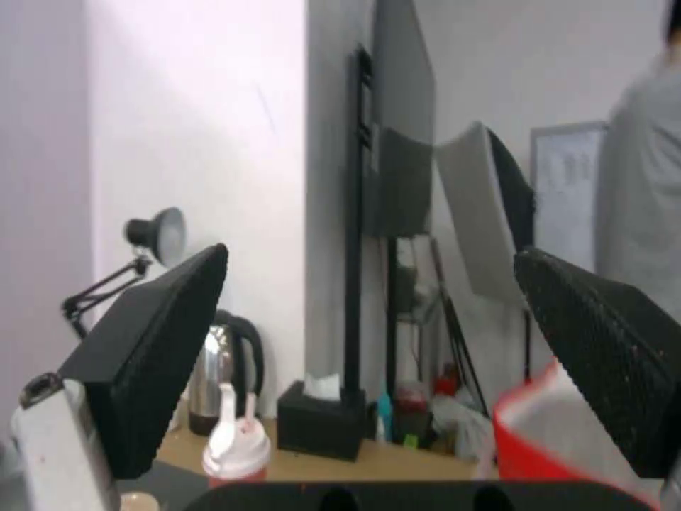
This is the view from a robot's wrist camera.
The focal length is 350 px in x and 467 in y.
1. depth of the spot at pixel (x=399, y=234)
105.2 centimetres
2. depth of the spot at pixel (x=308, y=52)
90.8 centimetres
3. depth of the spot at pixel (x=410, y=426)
133.9 centimetres
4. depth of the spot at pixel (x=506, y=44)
259.6 centimetres
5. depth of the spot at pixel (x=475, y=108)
269.5 centimetres
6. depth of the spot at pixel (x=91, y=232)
122.1 centimetres
